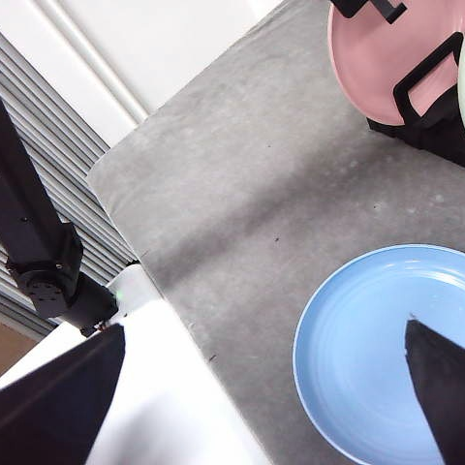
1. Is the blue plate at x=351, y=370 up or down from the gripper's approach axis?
down
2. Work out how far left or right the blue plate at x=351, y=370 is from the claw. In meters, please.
0.08 m right
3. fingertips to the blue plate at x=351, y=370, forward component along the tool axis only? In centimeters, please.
about 21 cm
